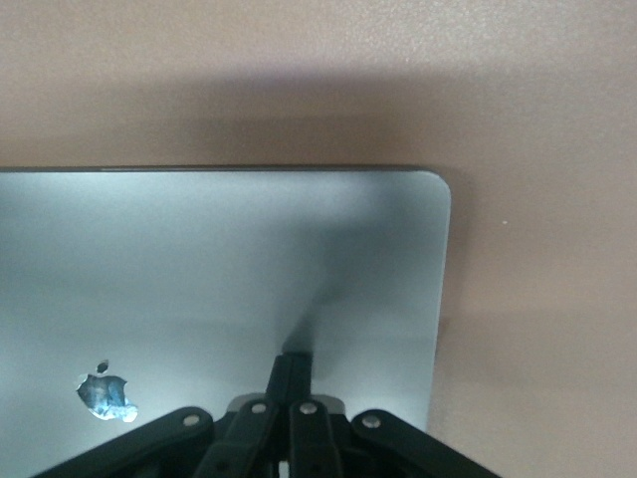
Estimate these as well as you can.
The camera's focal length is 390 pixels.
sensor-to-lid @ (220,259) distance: 5.8 inches
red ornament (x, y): no red ornament in view
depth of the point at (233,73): 5.0 inches
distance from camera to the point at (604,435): 6.6 inches
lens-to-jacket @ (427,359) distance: not in frame
